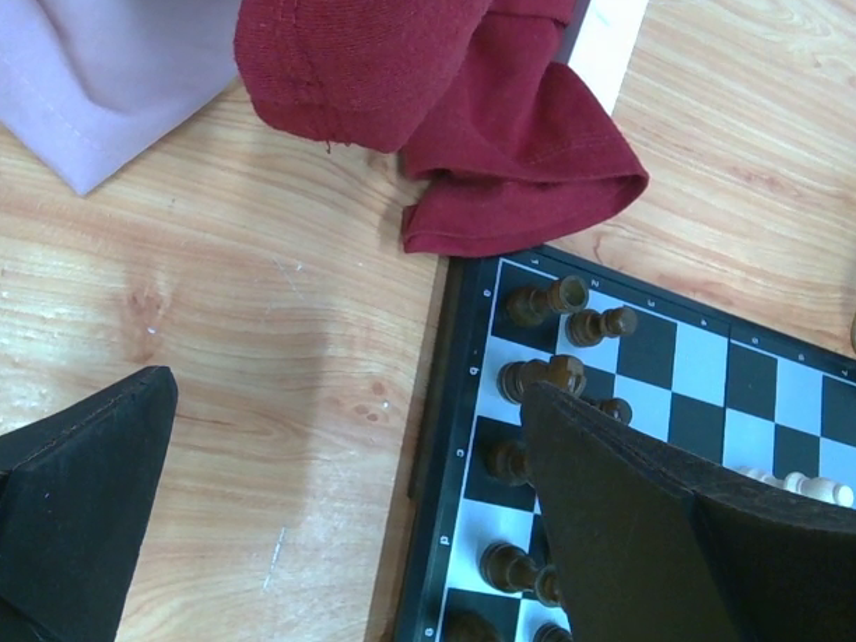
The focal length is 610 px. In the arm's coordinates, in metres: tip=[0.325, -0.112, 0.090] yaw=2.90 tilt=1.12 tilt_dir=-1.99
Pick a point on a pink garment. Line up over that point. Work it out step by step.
Pink garment: pixel (88, 53)
Where the gripper would land: (275, 408)
Offset right in the image ≈ -0.075 m
Offset up in the image ≈ 0.113 m
Image right, in the arm's axes = (cos(yaw), sin(yaw)) = (cos(2.90), sin(2.90)) = (-0.971, 0.239)
Image up, in the arm's axes = (-sin(yaw), cos(yaw)) = (-0.239, -0.971)
Move = offset right * image right + offset up * image up = -0.075 * (-0.971, 0.239) + 0.113 * (-0.239, -0.971) = (0.046, -0.128) m
Target = tip + move = (0.325, -0.112) + (0.046, -0.128) = (0.371, -0.240) m
Distance to move = sqrt(0.046^2 + (-0.128)^2) = 0.136 m
Lined up before moving (within 0.02 m)? 0.136 >= 0.02, so no
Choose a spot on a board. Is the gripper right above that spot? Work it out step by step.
Board: pixel (760, 400)
Where the gripper would land: (275, 408)
Offset right in the image ≈ 0.227 m
Offset up in the image ≈ 0.011 m
Image right, in the arm's axes = (cos(yaw), sin(yaw)) = (cos(2.90), sin(2.90)) = (-0.971, 0.239)
Image up, in the arm's axes = (-sin(yaw), cos(yaw)) = (-0.239, -0.971)
Move = offset right * image right + offset up * image up = 0.227 * (-0.971, 0.239) + 0.011 * (-0.239, -0.971) = (-0.223, 0.044) m
Target = tip + move = (0.325, -0.112) + (-0.223, 0.044) = (0.102, -0.068) m
Distance to move = sqrt((-0.223)^2 + 0.044^2) = 0.227 m
Lined up (within 0.02 m)? 0.227 >= 0.02, so no
